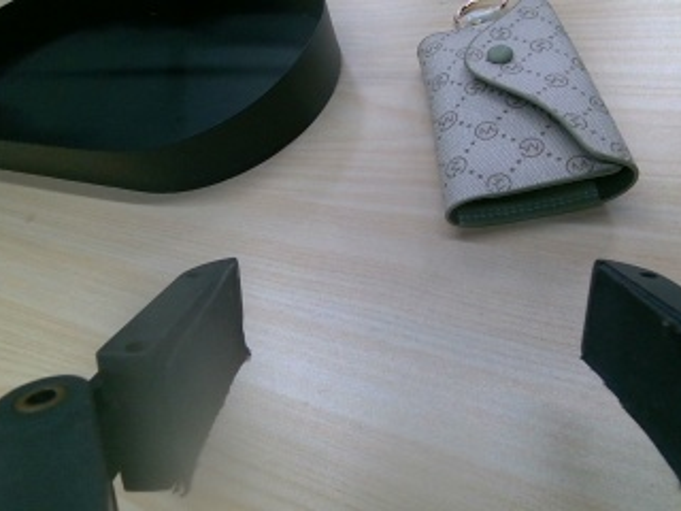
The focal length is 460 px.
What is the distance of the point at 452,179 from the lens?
0.166 meters

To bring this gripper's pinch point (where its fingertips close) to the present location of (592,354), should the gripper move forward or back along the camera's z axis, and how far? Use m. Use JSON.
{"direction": "back", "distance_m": 0.018}

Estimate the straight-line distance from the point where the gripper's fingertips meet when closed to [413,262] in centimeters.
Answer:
6.2

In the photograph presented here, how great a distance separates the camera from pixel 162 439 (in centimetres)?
6.9

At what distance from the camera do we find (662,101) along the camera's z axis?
0.587 ft

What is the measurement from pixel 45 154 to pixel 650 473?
0.929 ft

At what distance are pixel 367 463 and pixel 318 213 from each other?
101 mm

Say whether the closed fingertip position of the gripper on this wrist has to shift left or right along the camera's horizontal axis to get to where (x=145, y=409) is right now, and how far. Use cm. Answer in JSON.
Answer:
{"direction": "left", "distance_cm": 4.4}

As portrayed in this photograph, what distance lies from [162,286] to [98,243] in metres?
0.051

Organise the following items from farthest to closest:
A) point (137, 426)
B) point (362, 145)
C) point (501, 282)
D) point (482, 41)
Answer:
point (362, 145), point (482, 41), point (501, 282), point (137, 426)

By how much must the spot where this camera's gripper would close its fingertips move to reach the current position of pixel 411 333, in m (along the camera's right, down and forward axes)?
(0.008, 0.020, 0.046)

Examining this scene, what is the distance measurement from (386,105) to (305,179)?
0.183 feet

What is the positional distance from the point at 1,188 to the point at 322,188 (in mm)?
200

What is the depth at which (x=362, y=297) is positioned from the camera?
0.561 ft

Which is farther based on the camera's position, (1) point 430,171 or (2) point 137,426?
(1) point 430,171

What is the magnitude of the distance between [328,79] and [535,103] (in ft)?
0.367

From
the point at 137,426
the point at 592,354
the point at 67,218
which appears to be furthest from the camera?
the point at 67,218

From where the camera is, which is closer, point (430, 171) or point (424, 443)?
point (424, 443)

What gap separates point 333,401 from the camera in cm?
15.3

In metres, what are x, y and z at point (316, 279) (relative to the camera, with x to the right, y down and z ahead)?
(-0.009, 0.009, 0.181)

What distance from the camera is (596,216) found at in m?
0.161

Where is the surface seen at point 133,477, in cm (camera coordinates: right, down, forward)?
(-3.1, 3.3, 7.0)

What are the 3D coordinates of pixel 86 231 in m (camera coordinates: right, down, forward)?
(-0.124, -0.012, 0.235)

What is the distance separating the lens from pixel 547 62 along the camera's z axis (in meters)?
0.172

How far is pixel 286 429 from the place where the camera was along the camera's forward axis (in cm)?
15.3

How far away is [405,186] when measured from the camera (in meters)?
0.193
